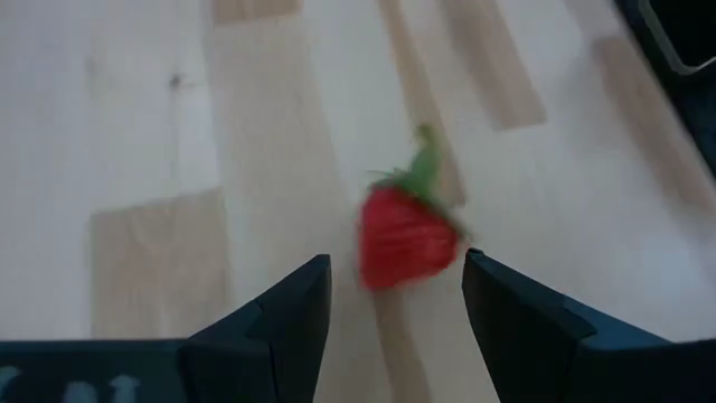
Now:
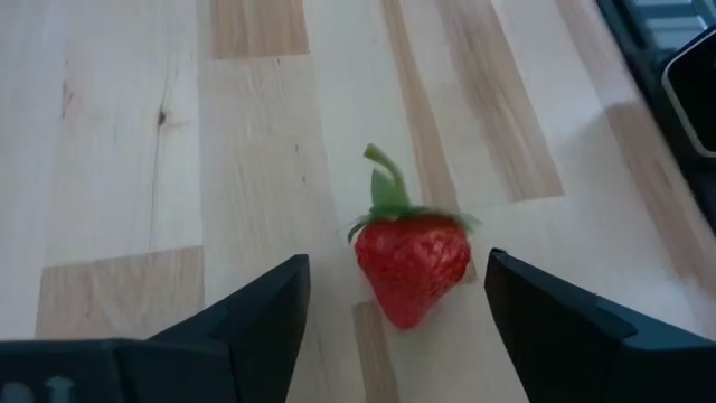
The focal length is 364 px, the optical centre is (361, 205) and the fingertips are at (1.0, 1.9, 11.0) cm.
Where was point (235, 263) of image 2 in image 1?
[249, 202]
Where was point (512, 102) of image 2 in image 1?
[495, 39]
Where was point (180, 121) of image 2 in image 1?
[191, 82]
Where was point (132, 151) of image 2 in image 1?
[152, 111]
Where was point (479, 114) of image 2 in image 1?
[463, 53]
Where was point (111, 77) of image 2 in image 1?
[127, 49]
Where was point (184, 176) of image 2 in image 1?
[199, 129]
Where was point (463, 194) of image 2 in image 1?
[450, 127]
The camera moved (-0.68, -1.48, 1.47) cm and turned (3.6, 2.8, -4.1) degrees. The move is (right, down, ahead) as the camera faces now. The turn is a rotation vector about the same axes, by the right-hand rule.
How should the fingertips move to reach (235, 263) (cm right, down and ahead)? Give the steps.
Match in image 1: (249, 202)
Lens distortion: small
With the camera's turn undone = (249, 202) rotated by (-3.6, -2.8, 4.1) degrees = (229, 216)
Disparity in y = 216 - 263 = -47 px
Pixels from centre = 216 - 205 = 11 px
Depth = (focal length * move down - pixels from centre * move ahead) / disparity = (364 * (-1.48) - 11 * 1.47) / (-47) = (-538.72 - 16.17) / (-47) = -554.89 / (-47) = 11.8 cm
Right of the camera = (x - centre x) * depth / focal length = (235 - 361) * 11.8 / 364 = -4.1 cm
Down from the camera = (y - centre y) * depth / focal length = (263 - 205) * 11.8 / 364 = 1.9 cm
Offset = (right, down, depth) - fingertips = (-4.1, 1.9, 11.8) - (1.0, 1.9, 11.0) = (-5.1, 0.0, 0.8) cm
Between the fingers? no
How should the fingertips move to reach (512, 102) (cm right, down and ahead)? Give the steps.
Match in image 1: (495, 39)
Lens distortion: small
With the camera's turn undone = (495, 39) rotated by (-3.6, -2.8, 4.1) degrees = (482, 77)
Disparity in x = 482 - 512 = -30 px
Pixels from centre = 482 - 361 = 121 px
Depth = (focal length * move right - pixels from centre * move ahead) / disparity = (364 * (-0.68) - 121 * 1.47) / (-30) = (-247.52 - 177.87) / (-30) = -425.39 / (-30) = 14.2 cm
Right of the camera = (x - centre x) * depth / focal length = (512 - 361) * 14.2 / 364 = 5.9 cm
Down from the camera = (y - centre y) * depth / focal length = (102 - 205) * 14.2 / 364 = -4.0 cm
Offset = (right, down, depth) - fingertips = (5.9, -4.0, 14.2) - (1.0, 1.9, 11.0) = (4.9, -5.9, 3.2) cm
Between the fingers? no
